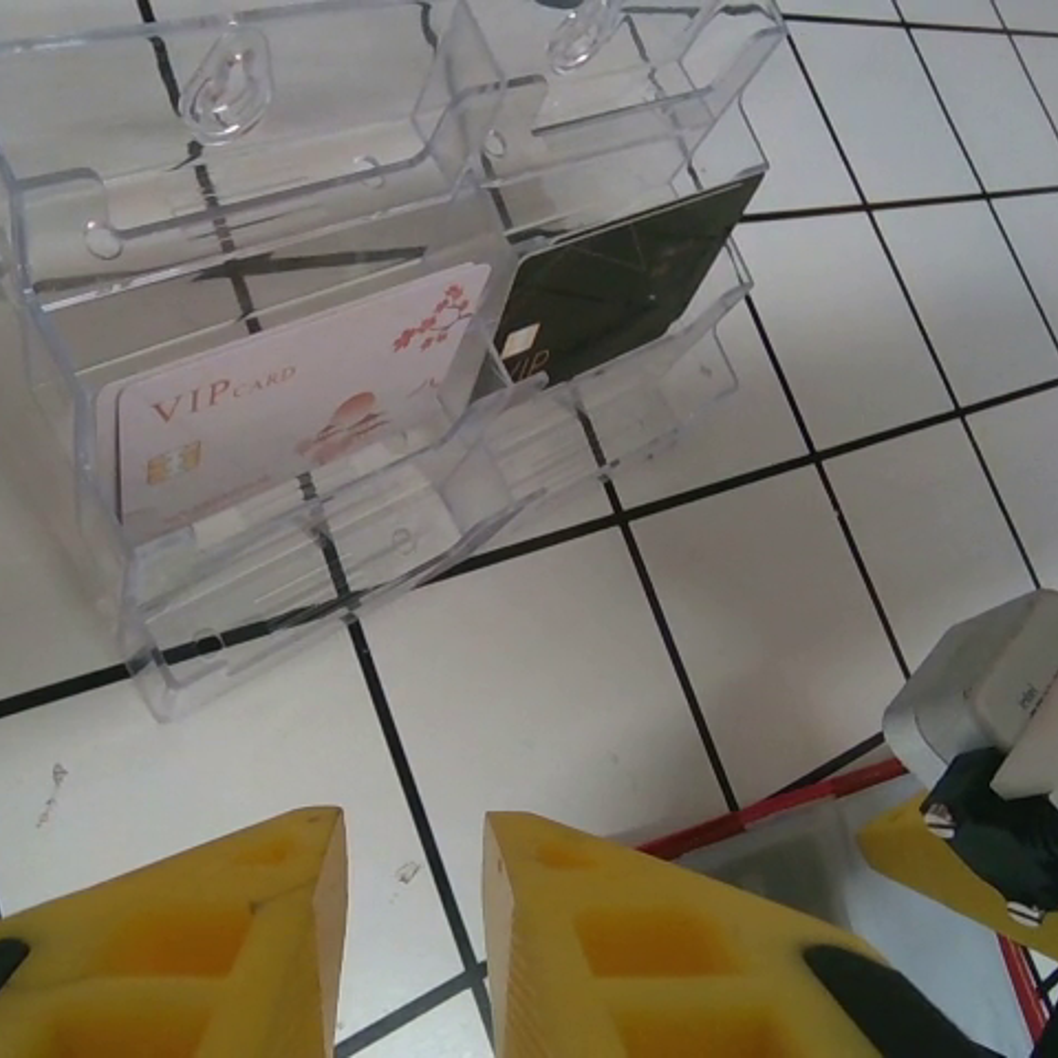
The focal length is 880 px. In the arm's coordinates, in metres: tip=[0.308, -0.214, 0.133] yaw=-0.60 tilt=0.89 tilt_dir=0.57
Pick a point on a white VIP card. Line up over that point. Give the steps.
White VIP card: pixel (223, 424)
Going straight down, the gripper lands at: (182, 844)
Error right in the picture ≈ -0.010 m, after correcting for the viewing angle (in raw pixels, the point is right of the landing spot)
Error up in the picture ≈ 0.078 m
Picture right, in the arm's axes = (cos(yaw), sin(yaw)) = (cos(-0.60), sin(-0.60)) = (0.825, -0.565)
Picture up, in the arm's axes = (-sin(yaw), cos(yaw)) = (0.565, 0.825)
Move = error right × picture right + error up × picture up = -0.010 × (0.825, -0.565) + 0.078 × (0.565, 0.825) = (0.036, 0.070) m
Target = tip + move = (0.308, -0.214) + (0.036, 0.070) = (0.344, -0.144) m
Length of the move = √(0.036² + 0.070²) = 0.079 m
Lined up to begin with (within 0.02 m)? 0.079 ≥ 0.02, so no
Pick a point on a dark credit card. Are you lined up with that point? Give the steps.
Dark credit card: pixel (607, 292)
Going straight down, the gripper lands at: (182, 844)
Error right in the picture ≈ 0.087 m
Error up in the picture ≈ 0.136 m
Picture right, in the arm's axes = (cos(yaw), sin(yaw)) = (cos(-0.60), sin(-0.60)) = (0.825, -0.565)
Picture up, in the arm's axes = (-sin(yaw), cos(yaw)) = (0.565, 0.825)
Move = error right × picture right + error up × picture up = 0.087 × (0.825, -0.565) + 0.136 × (0.565, 0.825) = (0.149, 0.063) m
Target = tip + move = (0.308, -0.214) + (0.149, 0.063) = (0.457, -0.151) m
Length of the move = √(0.149² + 0.063²) = 0.162 m
Lined up (within 0.02 m)? 0.162 ≥ 0.02, so no
